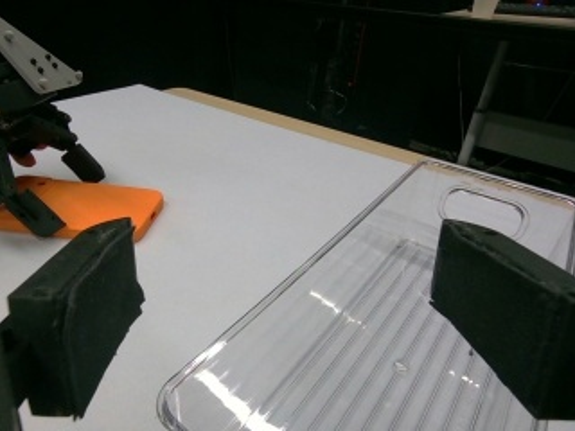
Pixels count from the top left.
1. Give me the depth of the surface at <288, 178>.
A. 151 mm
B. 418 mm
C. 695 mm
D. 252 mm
B
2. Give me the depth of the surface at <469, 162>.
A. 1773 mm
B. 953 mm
A
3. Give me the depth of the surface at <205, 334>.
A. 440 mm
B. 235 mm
B
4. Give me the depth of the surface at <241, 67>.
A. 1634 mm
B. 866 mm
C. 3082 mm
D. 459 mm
A
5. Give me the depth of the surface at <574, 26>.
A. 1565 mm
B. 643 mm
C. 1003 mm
C
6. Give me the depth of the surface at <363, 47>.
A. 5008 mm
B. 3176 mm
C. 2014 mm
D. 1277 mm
C
